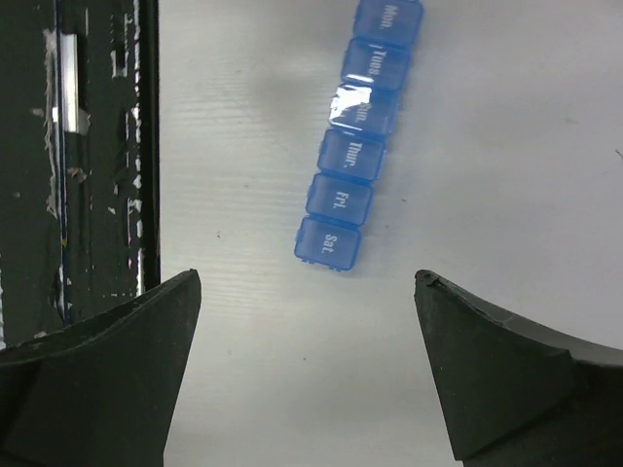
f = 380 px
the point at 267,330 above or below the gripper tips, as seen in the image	below
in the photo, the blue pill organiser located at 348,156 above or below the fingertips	above
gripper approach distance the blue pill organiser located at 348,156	0.103 meters
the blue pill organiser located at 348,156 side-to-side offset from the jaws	right by 0.025 meters
